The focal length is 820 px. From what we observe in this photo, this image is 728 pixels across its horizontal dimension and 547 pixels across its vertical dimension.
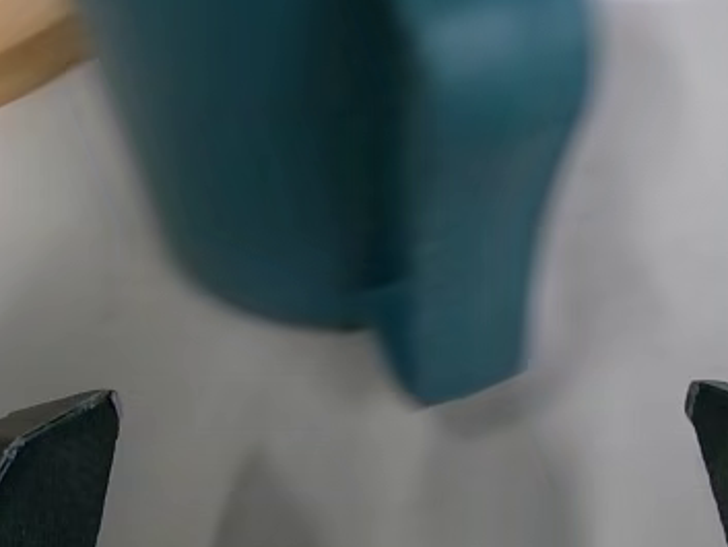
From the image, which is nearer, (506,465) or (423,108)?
(423,108)

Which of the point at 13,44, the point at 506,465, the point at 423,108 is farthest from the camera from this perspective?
the point at 13,44

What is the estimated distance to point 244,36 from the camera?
101 millimetres

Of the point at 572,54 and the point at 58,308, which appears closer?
the point at 572,54

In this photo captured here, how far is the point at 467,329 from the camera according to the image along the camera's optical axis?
114mm

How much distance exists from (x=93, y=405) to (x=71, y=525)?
15 mm

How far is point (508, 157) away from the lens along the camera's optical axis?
0.287 feet

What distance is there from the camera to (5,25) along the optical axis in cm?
18.2

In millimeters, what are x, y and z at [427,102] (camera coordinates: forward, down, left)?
(81, -17, -6)

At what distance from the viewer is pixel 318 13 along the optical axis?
0.10 metres

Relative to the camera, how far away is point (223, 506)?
0.12 m

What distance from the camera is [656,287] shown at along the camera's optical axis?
0.14m

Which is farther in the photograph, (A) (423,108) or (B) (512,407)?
(B) (512,407)

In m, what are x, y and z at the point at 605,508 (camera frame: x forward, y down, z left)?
(0.118, 0.034, -0.035)

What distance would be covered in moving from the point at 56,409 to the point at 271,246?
0.05 m

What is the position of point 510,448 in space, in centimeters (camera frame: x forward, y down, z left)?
(12.4, 2.7, -2.2)

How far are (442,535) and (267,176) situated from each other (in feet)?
0.19

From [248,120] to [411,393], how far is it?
0.05 metres

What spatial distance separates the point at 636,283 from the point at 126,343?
0.293 ft

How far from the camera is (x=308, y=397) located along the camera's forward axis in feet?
0.43

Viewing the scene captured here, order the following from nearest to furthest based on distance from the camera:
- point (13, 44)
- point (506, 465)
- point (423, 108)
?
1. point (423, 108)
2. point (506, 465)
3. point (13, 44)

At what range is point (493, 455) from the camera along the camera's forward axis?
0.404ft
